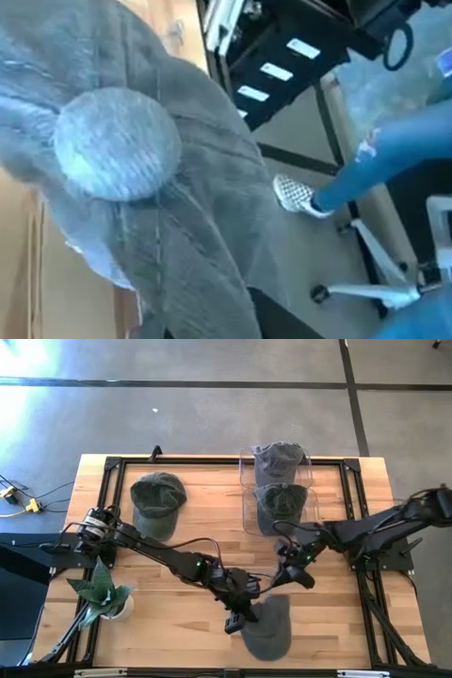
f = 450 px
Q: How much space is there between your fingertips and the round fabric button @ x=117, y=143? Roughly is fine.
A: 2 inches.
